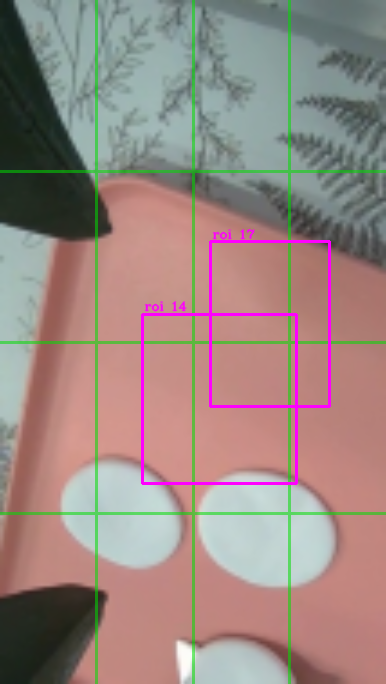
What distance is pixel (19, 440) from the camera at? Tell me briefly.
11.4 in or so.

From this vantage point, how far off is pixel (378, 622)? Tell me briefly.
Around 10.6 in.

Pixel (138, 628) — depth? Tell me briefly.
Roughly 12.6 in.

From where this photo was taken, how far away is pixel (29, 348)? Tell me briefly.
Around 11.1 in.

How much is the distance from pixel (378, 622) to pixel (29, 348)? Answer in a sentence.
I'd say 8.0 in.

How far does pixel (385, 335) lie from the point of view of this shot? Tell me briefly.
8.9 in, roughly.

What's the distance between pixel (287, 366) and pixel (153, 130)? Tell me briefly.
approx 4.0 in

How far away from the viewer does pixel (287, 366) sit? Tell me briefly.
Depth: 9.5 in.

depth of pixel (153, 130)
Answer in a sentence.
The depth is 9.1 in.

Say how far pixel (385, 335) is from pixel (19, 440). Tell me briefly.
Around 6.8 in, point to point.

